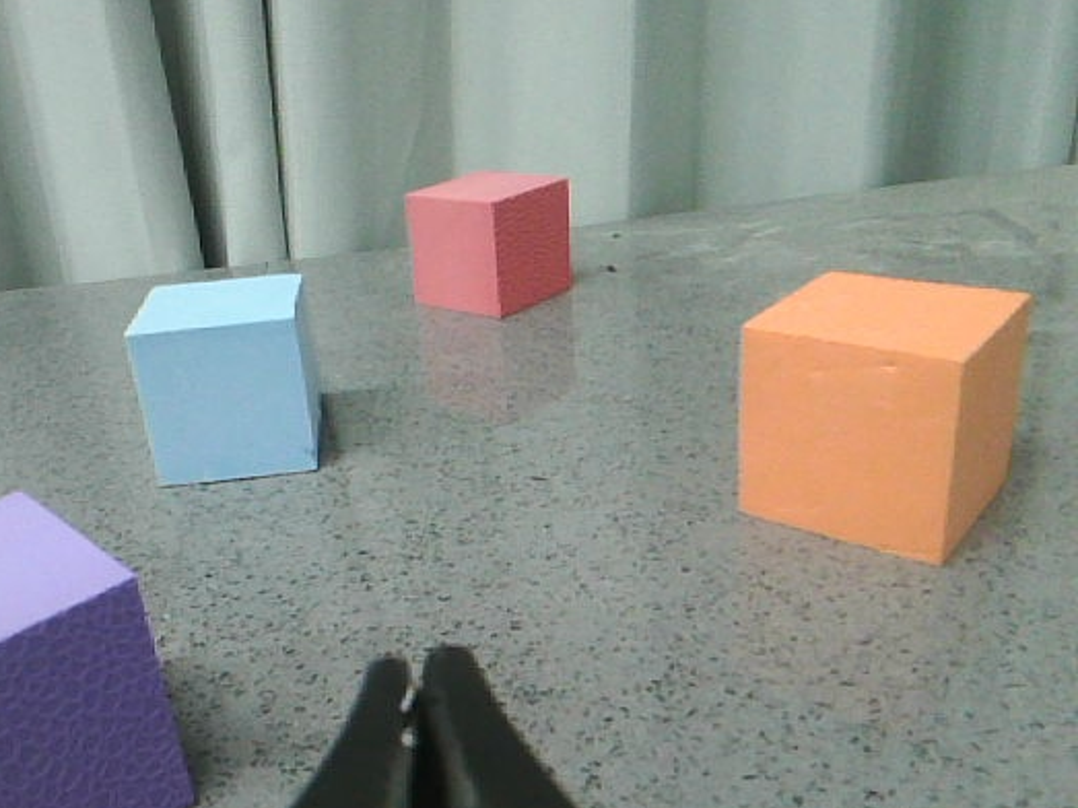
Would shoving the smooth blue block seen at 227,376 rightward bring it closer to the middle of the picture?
yes
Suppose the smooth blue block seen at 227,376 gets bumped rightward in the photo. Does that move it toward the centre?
yes
